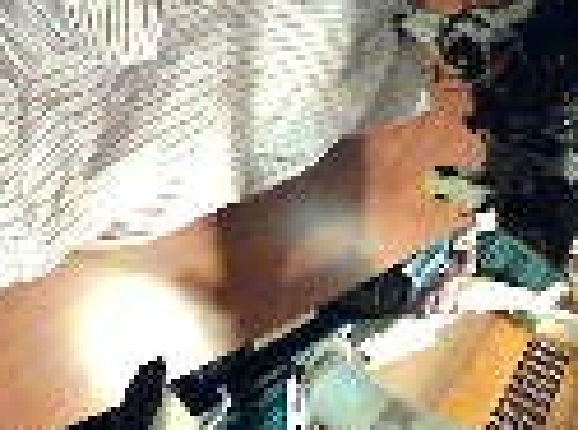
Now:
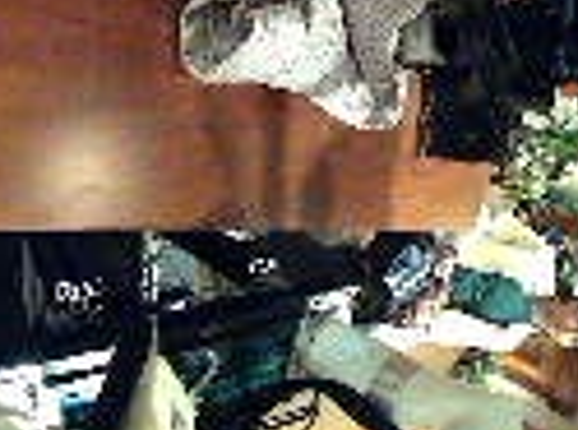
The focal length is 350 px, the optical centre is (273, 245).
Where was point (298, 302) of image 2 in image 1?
[284, 366]
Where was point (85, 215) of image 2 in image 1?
out of view
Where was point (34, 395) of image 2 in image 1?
out of view
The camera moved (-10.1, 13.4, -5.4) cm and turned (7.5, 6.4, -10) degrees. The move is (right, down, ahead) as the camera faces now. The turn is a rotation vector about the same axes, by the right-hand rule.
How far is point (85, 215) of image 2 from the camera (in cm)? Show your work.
Same point in image 1: out of view, so can't triangulate
Estimated depth ≈ 19.1 cm
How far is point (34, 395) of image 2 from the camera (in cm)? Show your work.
Same point in image 1: out of view, so can't triangulate
Estimated depth ≈ 23.8 cm
